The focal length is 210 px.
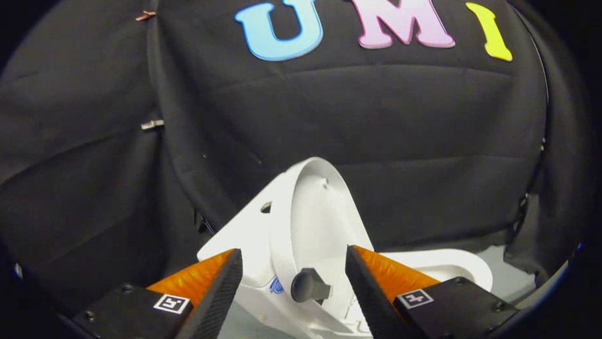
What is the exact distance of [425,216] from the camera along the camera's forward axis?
75.4 centimetres

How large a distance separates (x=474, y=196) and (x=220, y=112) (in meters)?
1.128

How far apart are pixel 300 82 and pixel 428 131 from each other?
48.1 centimetres

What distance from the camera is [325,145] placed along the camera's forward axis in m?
0.739

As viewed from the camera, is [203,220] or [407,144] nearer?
[407,144]

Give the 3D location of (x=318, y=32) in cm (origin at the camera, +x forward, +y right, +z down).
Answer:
(57.9, 6.3, -53.0)

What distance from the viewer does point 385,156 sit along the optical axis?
2.314ft

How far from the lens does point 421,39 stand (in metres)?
0.498

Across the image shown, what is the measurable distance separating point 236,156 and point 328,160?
1.241 feet

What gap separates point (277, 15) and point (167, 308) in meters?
0.875

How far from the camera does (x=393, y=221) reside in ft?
2.623

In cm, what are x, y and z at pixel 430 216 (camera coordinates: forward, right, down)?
(74.9, 53.9, 22.5)

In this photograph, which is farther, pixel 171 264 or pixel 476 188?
pixel 171 264

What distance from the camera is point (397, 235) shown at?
821mm

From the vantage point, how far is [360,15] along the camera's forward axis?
20.22 inches

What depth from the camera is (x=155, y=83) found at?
74.0 cm

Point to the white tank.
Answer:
(242, 243)

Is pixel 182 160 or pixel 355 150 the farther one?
pixel 182 160
